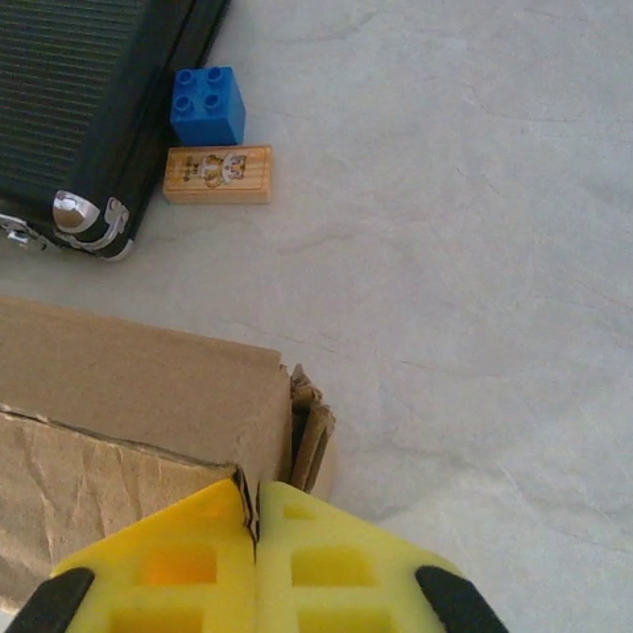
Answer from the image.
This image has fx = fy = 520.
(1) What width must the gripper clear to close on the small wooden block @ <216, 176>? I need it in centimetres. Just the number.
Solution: 3.1
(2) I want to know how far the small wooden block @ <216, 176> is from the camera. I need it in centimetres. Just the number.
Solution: 28.7
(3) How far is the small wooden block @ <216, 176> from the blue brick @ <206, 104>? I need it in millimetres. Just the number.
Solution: 38
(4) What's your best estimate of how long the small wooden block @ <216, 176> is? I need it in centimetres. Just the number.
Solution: 6.0
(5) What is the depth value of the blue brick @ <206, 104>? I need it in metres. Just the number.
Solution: 0.266
